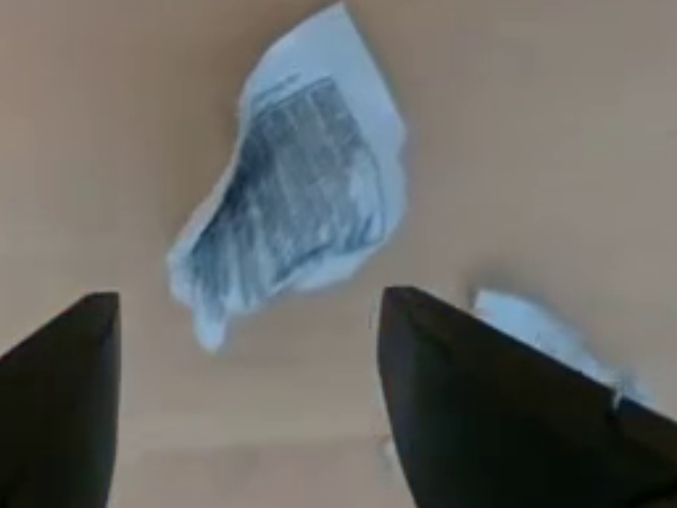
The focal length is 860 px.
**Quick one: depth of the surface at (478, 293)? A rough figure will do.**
It's 18 cm away.

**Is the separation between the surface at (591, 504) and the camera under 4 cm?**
No

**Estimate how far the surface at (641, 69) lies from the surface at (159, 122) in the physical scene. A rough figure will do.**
Straight line: 9 cm.

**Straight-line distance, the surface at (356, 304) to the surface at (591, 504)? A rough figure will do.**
Somewhere around 11 cm.

